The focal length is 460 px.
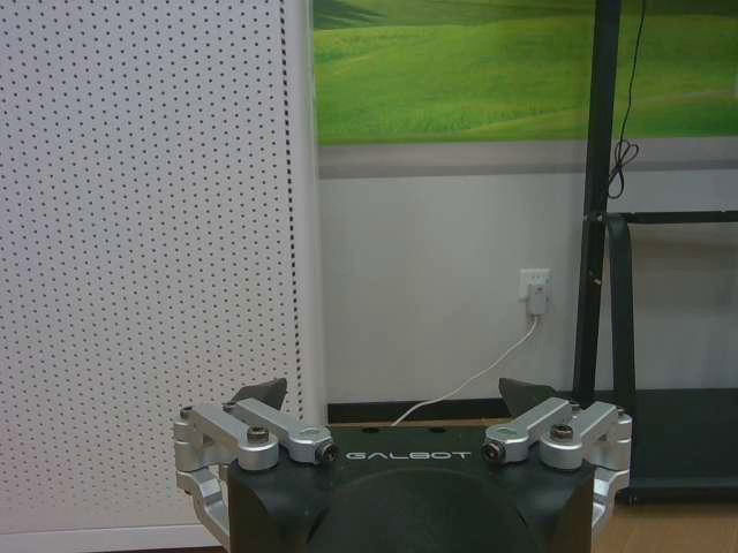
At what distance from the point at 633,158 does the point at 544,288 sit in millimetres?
413

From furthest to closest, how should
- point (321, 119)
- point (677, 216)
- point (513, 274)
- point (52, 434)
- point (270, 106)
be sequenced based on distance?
point (513, 274), point (321, 119), point (677, 216), point (52, 434), point (270, 106)

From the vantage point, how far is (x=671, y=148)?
1186mm

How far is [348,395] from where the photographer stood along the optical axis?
1.294 metres

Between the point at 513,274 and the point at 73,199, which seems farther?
the point at 513,274

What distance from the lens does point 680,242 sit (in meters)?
1.229

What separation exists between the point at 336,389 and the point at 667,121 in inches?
44.95

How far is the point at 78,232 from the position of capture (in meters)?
0.661

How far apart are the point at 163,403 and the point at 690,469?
998 millimetres

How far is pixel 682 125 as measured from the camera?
1176 millimetres

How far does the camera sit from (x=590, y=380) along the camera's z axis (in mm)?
1170

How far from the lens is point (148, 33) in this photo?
617mm

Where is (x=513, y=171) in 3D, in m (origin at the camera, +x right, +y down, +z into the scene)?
(0.372, -0.297, 1.189)

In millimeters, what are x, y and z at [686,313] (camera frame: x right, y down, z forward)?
(886, 84, 1268)

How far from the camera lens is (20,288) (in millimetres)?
672

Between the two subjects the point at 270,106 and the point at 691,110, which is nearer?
the point at 270,106

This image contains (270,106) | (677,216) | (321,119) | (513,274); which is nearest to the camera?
(270,106)

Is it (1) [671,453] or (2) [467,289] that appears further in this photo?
(2) [467,289]

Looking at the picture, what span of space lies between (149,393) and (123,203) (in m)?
0.294

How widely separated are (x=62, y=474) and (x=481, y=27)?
1.286 meters

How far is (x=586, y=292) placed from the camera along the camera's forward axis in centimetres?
112.6

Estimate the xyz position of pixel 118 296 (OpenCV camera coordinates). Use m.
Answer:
(-0.382, 0.019, 0.679)

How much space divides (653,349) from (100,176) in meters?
1.395
